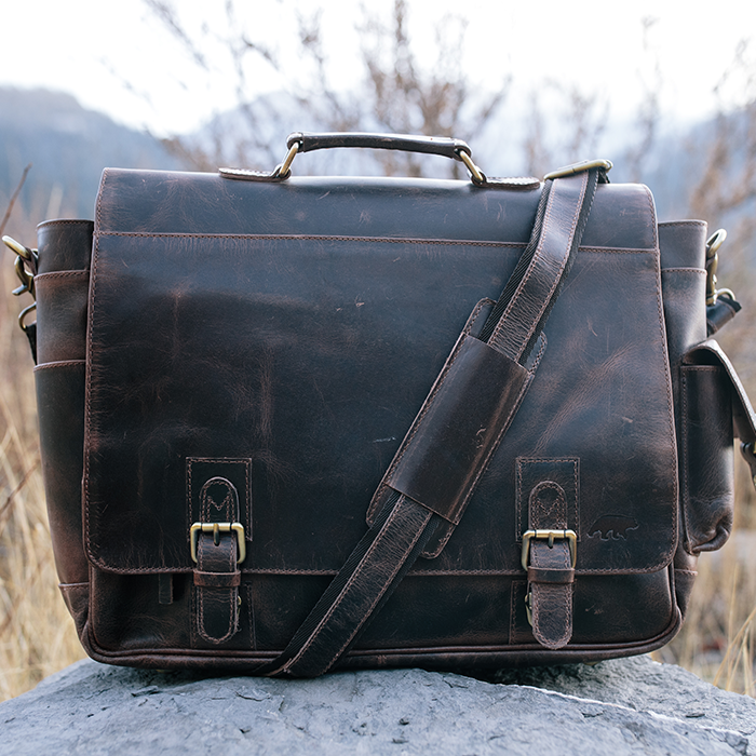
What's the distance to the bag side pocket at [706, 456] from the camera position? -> Roughly 50.0 centimetres.
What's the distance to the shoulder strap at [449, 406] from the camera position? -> Roughly 46.4 centimetres.
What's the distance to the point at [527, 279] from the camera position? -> Roughly 47.2 centimetres.
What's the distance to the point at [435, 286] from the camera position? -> Roughly 48.4 centimetres.
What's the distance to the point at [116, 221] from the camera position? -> Roughly 48.1 centimetres.
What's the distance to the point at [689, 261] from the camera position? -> Roughly 51.2 centimetres.
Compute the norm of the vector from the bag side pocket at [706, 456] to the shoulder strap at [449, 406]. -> Roughly 18.4 centimetres.
